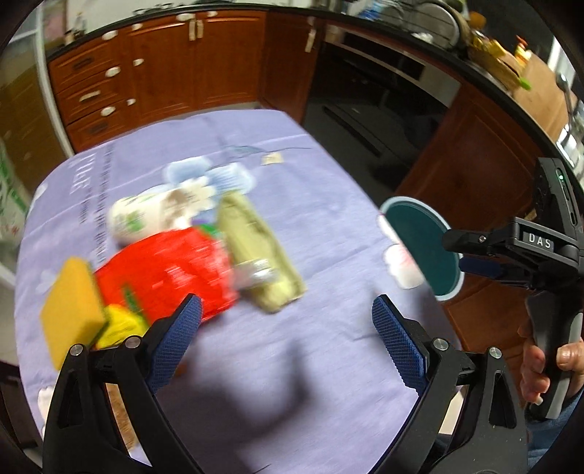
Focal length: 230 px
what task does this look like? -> Possibly clearing items off a table
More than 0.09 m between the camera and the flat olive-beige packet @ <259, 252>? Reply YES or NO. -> YES
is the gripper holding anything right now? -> No, the jaws are open and nothing is between them.
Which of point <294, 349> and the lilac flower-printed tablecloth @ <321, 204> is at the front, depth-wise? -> Point <294, 349> is closer to the camera.
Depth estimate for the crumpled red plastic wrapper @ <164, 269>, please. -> Approximately 0.15 m.
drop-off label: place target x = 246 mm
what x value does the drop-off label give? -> The drop-off label gives x = 246 mm.
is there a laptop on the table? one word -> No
